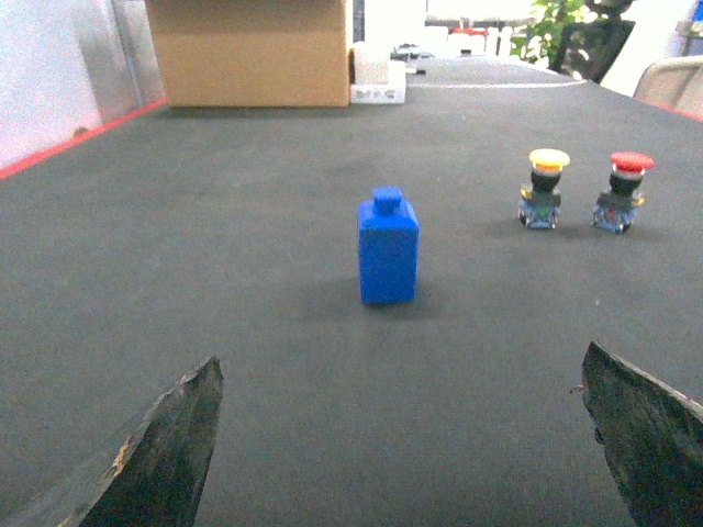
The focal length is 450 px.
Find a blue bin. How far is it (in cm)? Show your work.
Location: (389, 227)
Edge pixels: (388, 187), (388, 302)
Size in pixels = 302 − 187 = 115 px
Actual size ≈ 9.6 cm
Distance = focal length × actual size ÷ size in pixels = 450 × 9.6 ÷ 115 = 37.6 cm
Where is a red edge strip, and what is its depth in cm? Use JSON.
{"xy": [20, 165], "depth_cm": 76.3}
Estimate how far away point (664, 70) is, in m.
1.470
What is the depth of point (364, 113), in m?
1.039
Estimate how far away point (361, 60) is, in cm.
110.4
